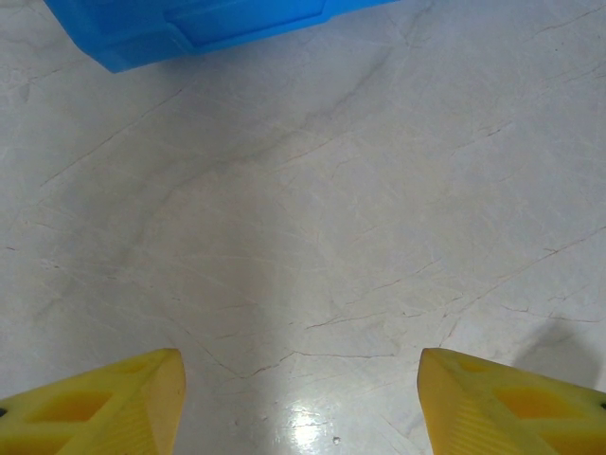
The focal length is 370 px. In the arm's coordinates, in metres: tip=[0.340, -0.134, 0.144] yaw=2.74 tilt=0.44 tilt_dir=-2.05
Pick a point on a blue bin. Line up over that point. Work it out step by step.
Blue bin: pixel (125, 33)
Going straight down, the gripper lands at: (291, 286)
Offset right in the image ≈ -0.069 m
Offset up in the image ≈ 0.117 m
Image right, in the arm's axes = (cos(yaw), sin(yaw)) = (cos(2.74), sin(2.74)) = (-0.920, 0.391)
Image up, in the arm's axes = (-sin(yaw), cos(yaw)) = (-0.391, -0.920)
Move = offset right × image right + offset up × image up = -0.069 × (-0.920, 0.391) + 0.117 × (-0.391, -0.920) = (0.018, -0.135) m
New position = tip + move = (0.340, -0.134) + (0.018, -0.135) = (0.358, -0.269) m
Length of the move = √(0.018² + (-0.135)²) = 0.136 m
Lined up to begin with (within 0.02 m)? 0.136 ≥ 0.02, so no
